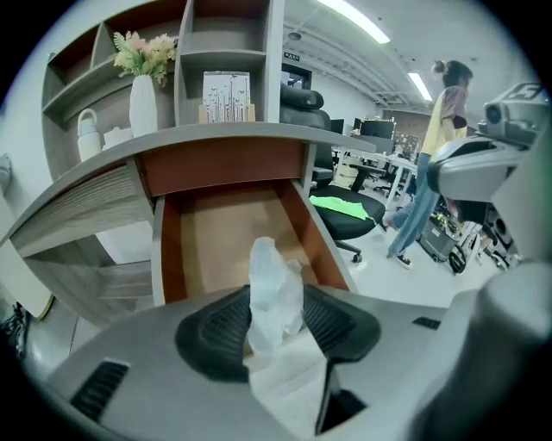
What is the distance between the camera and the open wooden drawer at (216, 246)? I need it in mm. Roughly 169 mm.
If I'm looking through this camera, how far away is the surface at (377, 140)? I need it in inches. Roughly 56.0 in.
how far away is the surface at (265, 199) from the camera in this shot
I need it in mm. Roughly 228 mm.
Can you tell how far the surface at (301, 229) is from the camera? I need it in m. Roughly 0.185 m.
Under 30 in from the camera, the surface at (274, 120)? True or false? True.
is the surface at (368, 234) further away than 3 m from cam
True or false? False.
